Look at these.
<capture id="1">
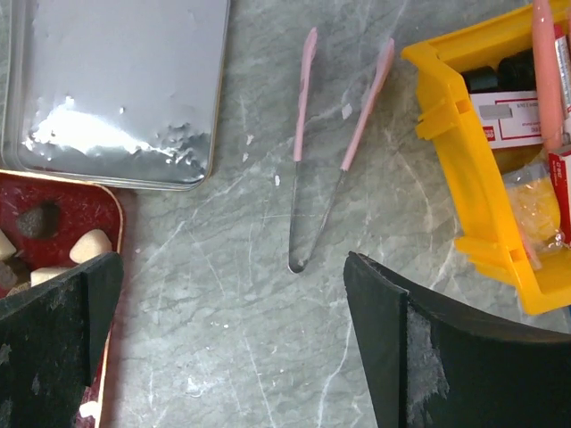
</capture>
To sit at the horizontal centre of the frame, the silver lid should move right.
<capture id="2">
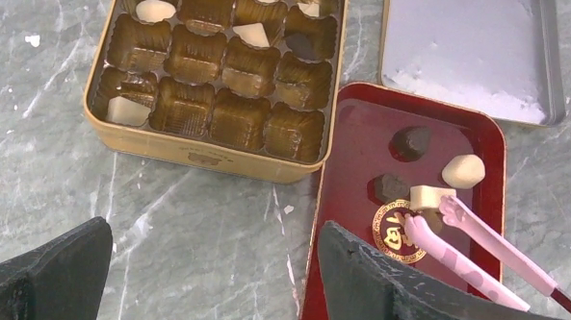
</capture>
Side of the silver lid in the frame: right.
